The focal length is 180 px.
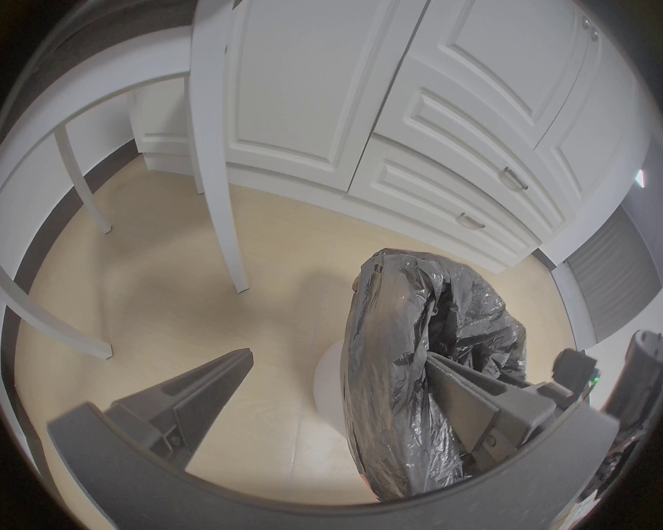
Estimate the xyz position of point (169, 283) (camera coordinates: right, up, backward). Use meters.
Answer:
(-0.345, -0.038, -0.301)

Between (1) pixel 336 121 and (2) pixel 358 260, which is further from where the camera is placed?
(2) pixel 358 260

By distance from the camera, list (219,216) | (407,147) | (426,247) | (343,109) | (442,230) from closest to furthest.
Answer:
(219,216) < (343,109) < (407,147) < (442,230) < (426,247)

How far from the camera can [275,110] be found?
1.057ft

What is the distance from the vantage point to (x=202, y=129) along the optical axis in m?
0.10

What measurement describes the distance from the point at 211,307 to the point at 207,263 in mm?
106

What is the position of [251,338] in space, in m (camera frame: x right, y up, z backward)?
(-0.146, -0.135, -0.301)

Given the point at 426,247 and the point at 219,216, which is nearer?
the point at 219,216

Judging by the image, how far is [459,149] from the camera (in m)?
0.32

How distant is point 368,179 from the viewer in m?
0.44

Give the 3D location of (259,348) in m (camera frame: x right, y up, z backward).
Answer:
(-0.131, -0.151, -0.295)

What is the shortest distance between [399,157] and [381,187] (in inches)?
3.74

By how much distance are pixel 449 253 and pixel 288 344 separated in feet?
2.12

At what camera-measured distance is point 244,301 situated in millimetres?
335

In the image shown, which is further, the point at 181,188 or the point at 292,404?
the point at 181,188

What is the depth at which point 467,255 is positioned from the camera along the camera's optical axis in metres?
0.60

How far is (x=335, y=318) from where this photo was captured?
1.206 feet

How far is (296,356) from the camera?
1.005 ft

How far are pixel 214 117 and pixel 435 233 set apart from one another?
635 millimetres

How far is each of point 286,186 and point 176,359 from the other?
507mm

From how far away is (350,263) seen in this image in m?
0.46

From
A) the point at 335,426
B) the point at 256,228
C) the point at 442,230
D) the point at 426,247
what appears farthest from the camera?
the point at 426,247

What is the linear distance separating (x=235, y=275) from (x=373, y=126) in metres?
0.42
